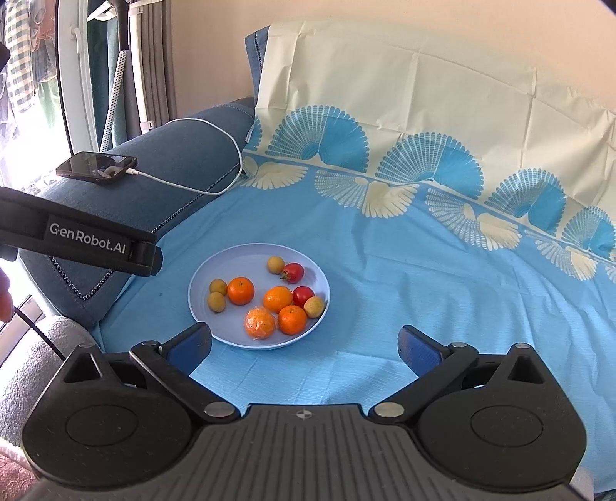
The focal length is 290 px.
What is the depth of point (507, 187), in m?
0.550
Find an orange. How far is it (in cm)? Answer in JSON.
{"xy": [292, 317], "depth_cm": 35.5}
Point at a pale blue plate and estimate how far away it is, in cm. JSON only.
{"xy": [246, 259], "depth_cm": 45.9}
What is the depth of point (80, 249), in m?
0.085
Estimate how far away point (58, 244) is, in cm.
7.9
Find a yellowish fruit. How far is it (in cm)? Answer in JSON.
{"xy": [216, 303], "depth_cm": 37.6}
